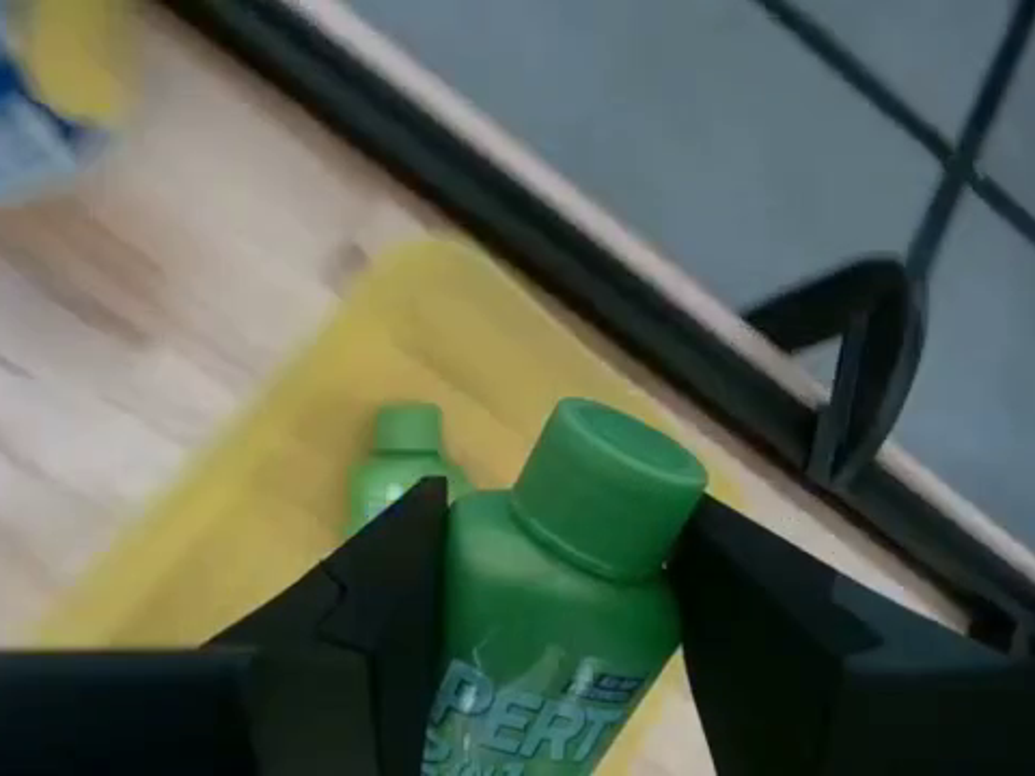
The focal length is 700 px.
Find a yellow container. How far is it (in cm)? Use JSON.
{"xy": [438, 335], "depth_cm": 23.3}
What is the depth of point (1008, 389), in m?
1.517
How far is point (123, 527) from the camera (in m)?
0.206
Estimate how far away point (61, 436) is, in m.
0.205
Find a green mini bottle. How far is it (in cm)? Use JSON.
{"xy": [559, 615], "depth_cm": 8.1}
